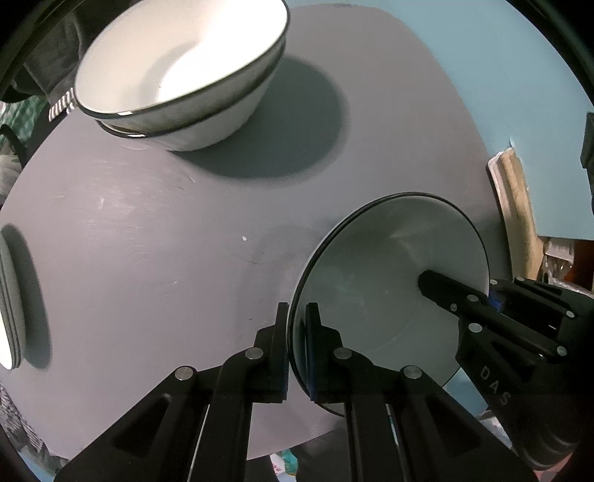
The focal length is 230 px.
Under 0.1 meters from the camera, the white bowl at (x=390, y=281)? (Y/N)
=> N
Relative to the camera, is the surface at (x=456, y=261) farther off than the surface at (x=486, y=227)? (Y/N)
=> N
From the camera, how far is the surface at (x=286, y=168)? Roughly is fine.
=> about 0.14 meters
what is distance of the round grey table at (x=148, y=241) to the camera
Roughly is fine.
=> about 0.13 meters
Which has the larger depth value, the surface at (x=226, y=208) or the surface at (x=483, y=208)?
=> the surface at (x=483, y=208)
